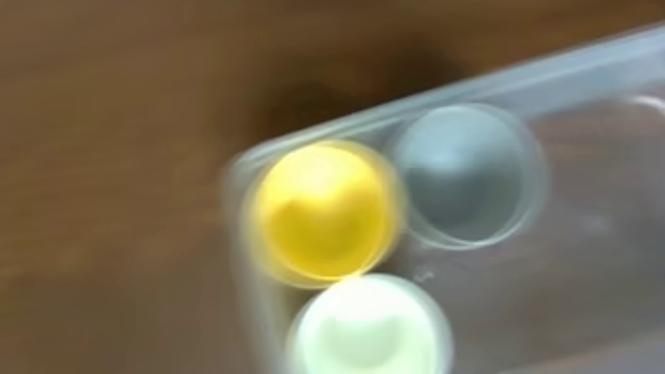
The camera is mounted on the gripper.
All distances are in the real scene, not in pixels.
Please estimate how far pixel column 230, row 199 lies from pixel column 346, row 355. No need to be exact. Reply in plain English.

Best guess: 15 centimetres.

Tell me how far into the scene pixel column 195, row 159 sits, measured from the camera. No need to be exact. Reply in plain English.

Maybe 43 centimetres.

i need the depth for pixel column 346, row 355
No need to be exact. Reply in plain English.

Pixel column 346, row 355 sits about 33 centimetres away.

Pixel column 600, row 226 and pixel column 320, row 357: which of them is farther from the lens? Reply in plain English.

Pixel column 600, row 226 is the more distant one.

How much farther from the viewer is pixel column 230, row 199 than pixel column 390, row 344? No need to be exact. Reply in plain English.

About 10 centimetres.

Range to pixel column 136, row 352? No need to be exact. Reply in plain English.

42 centimetres.

